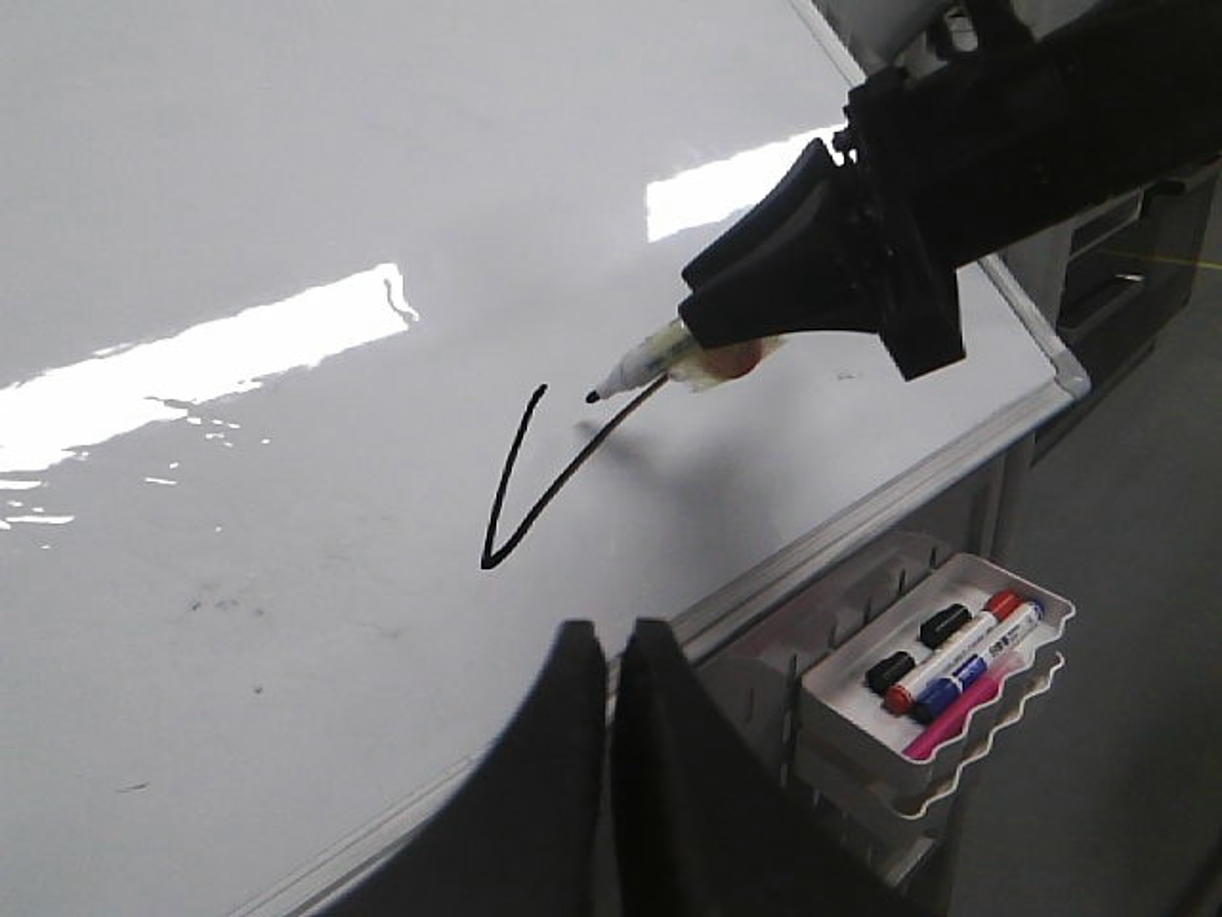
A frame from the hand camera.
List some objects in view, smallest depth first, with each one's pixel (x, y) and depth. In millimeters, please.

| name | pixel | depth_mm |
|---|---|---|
| white marker tray | [842, 725] | 541 |
| blue marker | [940, 694] | 567 |
| red marker | [900, 698] | 567 |
| pink marker | [986, 688] | 571 |
| black marker cap | [894, 667] | 588 |
| black marker cap | [942, 625] | 622 |

